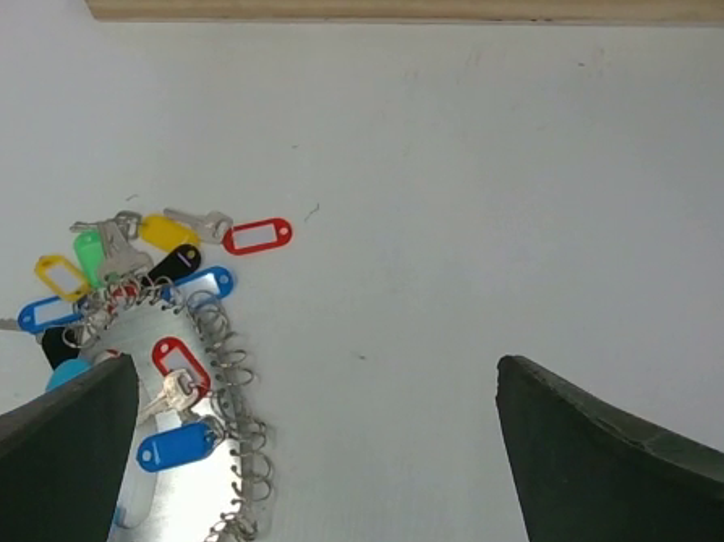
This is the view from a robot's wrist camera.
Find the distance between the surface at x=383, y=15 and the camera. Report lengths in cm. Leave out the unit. 51.1
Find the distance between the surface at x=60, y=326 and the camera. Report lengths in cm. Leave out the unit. 41.6
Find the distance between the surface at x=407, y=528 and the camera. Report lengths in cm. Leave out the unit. 35.7
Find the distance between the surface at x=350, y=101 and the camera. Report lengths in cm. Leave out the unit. 48.6
